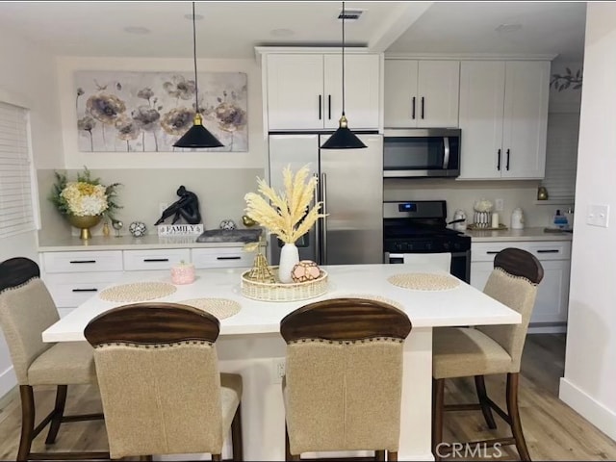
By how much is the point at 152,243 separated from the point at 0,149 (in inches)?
46.6

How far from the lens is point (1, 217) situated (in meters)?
2.96

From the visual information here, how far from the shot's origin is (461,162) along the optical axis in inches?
155

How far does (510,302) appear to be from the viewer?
217 centimetres

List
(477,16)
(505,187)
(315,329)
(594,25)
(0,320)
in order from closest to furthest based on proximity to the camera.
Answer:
(315,329) < (0,320) < (594,25) < (477,16) < (505,187)

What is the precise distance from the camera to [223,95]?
399 cm

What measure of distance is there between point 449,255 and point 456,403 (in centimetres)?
125

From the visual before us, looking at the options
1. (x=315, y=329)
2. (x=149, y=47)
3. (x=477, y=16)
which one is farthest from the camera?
(x=149, y=47)

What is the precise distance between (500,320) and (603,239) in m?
1.07

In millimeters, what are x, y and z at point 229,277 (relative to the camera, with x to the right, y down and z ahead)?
(-426, 254, 2477)

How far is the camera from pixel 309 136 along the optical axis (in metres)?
3.42

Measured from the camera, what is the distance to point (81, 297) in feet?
11.5

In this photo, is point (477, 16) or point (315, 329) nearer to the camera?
point (315, 329)

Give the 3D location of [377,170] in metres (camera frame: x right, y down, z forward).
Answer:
(0.54, -0.46, 3.50)

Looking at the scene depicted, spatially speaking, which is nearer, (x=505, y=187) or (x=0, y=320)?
(x=0, y=320)

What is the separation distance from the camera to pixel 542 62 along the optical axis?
3873mm

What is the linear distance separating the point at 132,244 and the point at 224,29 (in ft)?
5.69

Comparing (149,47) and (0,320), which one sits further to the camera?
(149,47)

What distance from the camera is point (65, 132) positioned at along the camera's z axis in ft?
12.9

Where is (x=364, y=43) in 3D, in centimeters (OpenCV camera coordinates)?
(43, -142, 345)

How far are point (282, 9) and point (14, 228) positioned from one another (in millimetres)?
2303

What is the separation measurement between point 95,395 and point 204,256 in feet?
3.97

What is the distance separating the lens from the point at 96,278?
3521mm
